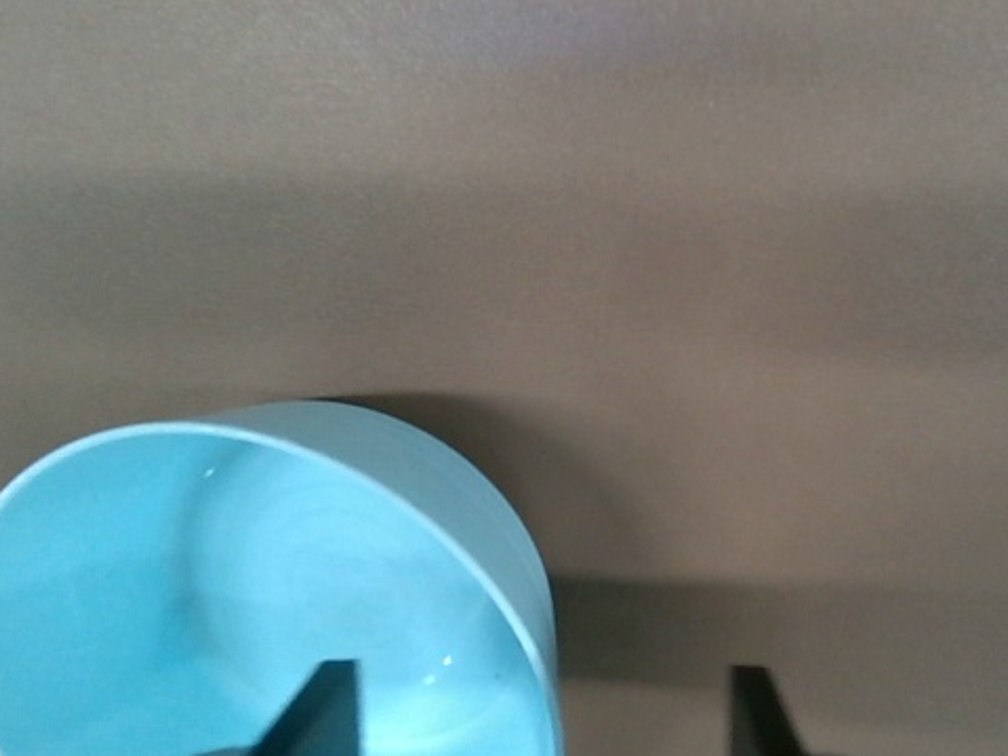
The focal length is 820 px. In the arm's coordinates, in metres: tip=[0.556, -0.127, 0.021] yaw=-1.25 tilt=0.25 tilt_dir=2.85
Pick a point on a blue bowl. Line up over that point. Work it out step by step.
Blue bowl: pixel (165, 575)
Going straight down, the gripper lands at: (570, 628)
Offset right in the picture ≈ -0.096 m
Offset up in the picture ≈ 0.010 m
Picture right, in the arm's axes = (cos(yaw), sin(yaw)) = (cos(-1.25), sin(-1.25)) = (0.315, -0.949)
Picture up, in the arm's axes = (-sin(yaw), cos(yaw)) = (0.949, 0.315)
Move = offset right * picture right + offset up * picture up = -0.096 * (0.315, -0.949) + 0.010 * (0.949, 0.315) = (-0.021, 0.094) m
Target = tip + move = (0.556, -0.127) + (-0.021, 0.094) = (0.535, -0.033) m
Distance to move = sqrt((-0.021)^2 + 0.094^2) = 0.096 m
Lined up already (within 0.02 m)? 0.096 >= 0.02, so no
